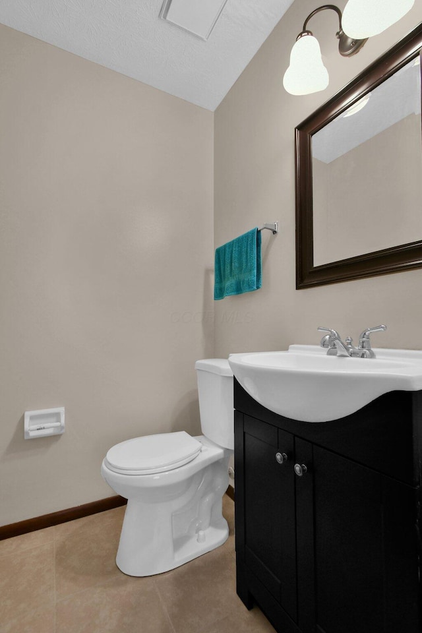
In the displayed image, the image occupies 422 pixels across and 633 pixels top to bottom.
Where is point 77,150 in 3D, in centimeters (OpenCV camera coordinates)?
(-74, -92, 168)

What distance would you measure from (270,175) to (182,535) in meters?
1.76

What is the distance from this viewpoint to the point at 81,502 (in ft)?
5.32

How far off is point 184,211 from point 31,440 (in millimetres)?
1563

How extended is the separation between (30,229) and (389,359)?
66.9 inches

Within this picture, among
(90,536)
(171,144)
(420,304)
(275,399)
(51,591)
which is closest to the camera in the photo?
(275,399)

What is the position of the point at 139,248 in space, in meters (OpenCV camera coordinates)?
(-0.43, -0.41, 1.82)

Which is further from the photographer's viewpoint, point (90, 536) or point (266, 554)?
point (90, 536)

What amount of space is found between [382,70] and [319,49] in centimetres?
26

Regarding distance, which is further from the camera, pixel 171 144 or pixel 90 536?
pixel 171 144

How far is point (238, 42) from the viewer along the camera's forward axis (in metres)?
1.63

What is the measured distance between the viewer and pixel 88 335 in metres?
1.67

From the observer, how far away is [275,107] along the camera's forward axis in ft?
5.05

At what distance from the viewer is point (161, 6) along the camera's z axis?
1.45 metres

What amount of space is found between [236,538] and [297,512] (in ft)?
1.29

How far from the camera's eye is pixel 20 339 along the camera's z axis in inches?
59.7

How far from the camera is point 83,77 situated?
5.63ft

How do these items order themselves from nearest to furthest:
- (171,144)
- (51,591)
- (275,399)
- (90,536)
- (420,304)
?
(275,399) < (420,304) < (51,591) < (90,536) < (171,144)

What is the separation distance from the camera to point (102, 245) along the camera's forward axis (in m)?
1.72

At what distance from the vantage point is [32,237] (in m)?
1.56

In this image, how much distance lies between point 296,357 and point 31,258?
138 cm

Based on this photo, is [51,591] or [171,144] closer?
[51,591]

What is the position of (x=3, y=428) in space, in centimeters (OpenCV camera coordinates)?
(-100, 54, 147)
